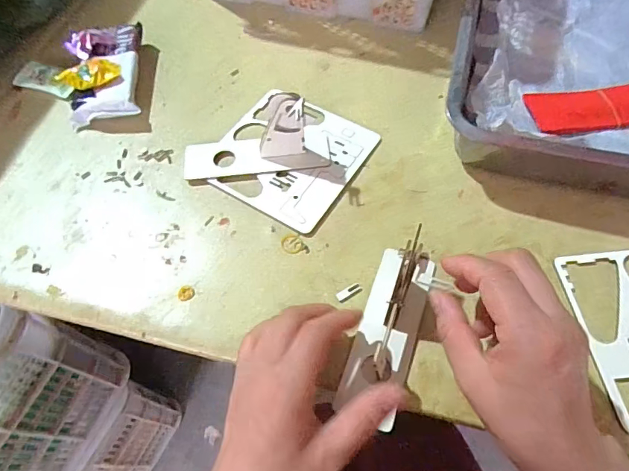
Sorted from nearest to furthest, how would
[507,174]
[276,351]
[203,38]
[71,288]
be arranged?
[276,351] → [71,288] → [507,174] → [203,38]

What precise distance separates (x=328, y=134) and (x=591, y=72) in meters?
0.31

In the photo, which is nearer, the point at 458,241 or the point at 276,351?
the point at 276,351

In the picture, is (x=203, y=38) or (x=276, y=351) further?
(x=203, y=38)

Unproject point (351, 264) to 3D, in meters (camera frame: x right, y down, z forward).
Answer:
(0.033, 0.026, 0.386)

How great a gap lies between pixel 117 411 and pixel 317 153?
0.60 metres

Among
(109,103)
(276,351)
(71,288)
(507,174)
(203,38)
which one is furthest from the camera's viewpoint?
(203,38)

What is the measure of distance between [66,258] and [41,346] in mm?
230

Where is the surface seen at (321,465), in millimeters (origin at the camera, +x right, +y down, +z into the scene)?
(4, 141, 264)

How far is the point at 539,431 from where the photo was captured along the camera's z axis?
0.23 metres

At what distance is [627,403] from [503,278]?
0.546 feet

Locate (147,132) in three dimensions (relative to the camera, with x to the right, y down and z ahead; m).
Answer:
(-0.183, -0.114, 0.473)

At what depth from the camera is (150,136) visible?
1.541 feet

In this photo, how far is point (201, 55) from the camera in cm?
54.1

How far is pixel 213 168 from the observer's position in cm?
43.7

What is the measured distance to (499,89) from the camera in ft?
1.48

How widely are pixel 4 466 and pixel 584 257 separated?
71.8cm

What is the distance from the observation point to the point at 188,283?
0.38 meters

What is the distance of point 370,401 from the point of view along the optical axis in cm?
27.4

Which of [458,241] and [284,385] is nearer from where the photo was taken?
[284,385]

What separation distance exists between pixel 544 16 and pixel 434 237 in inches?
13.74

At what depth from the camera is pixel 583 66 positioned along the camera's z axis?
1.613ft

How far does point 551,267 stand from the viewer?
37.5cm
